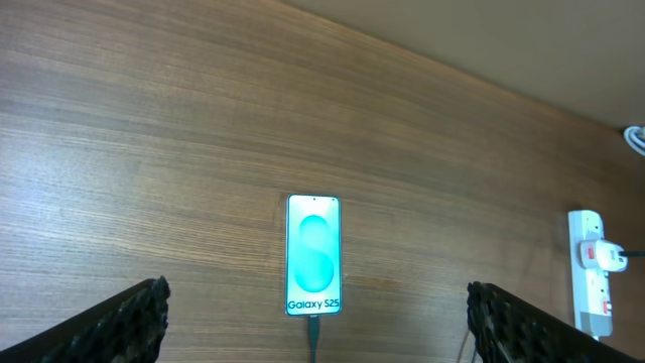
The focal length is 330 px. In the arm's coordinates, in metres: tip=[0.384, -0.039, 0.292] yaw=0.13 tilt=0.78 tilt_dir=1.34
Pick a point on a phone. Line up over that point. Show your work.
Phone: pixel (314, 261)
Spot straight below the gripper: (233, 276)
Error right in the image ≈ 0.096 m
Error up in the image ≈ 0.018 m
Image right, in the arm's axes = (cos(yaw), sin(yaw)) = (cos(0.13), sin(0.13)) = (0.992, 0.130)
Image up, in the arm's axes = (-sin(yaw), cos(yaw)) = (-0.130, 0.992)
Move = error right × image right + error up × image up = 0.096 × (0.992, 0.130) + 0.018 × (-0.130, 0.992) = (0.093, 0.030) m
New position = tip + move = (0.384, -0.039) + (0.093, 0.030) = (0.477, -0.009) m
Distance to move = √(0.093² + 0.030²) = 0.098 m
Lined up to begin with (within 0.02 m)? 0.098 ≥ 0.02, so no
